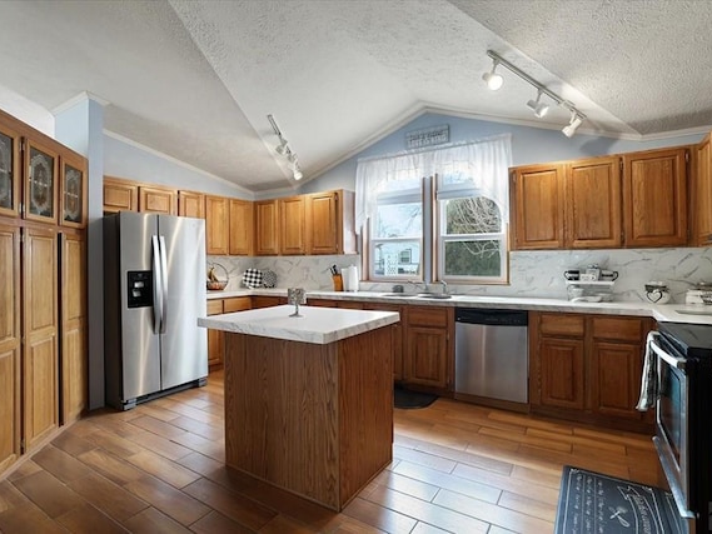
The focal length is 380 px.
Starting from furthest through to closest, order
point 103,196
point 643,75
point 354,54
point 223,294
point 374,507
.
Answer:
point 223,294 > point 103,196 > point 354,54 > point 643,75 > point 374,507

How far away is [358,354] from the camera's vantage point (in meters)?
2.10

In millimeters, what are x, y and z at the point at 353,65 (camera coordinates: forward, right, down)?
(3168, -21, -1700)

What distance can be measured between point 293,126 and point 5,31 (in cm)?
221

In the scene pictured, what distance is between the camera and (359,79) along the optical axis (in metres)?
3.36

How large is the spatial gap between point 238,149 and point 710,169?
4.21 metres

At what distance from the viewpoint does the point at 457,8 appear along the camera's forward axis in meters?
2.23

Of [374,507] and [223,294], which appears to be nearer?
[374,507]

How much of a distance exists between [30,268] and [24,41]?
5.44 ft

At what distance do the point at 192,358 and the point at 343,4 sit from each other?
3338 millimetres

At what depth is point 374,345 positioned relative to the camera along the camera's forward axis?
225 centimetres

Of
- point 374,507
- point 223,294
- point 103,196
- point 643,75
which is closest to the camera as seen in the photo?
point 374,507

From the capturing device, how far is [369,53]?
2999 mm

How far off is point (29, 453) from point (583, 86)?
178 inches

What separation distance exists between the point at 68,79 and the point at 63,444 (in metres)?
2.84

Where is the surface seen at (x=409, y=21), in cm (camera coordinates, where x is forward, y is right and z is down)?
(250, 36, -163)

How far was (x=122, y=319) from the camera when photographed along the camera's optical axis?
3.28 m

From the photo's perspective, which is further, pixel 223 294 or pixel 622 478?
pixel 223 294

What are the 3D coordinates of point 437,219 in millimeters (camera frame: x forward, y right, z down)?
(4167, 904, -528)

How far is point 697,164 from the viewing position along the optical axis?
278cm

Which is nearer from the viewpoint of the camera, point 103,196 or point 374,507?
point 374,507

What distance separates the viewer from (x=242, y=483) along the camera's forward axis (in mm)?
2164

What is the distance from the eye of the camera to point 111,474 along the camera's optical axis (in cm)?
225
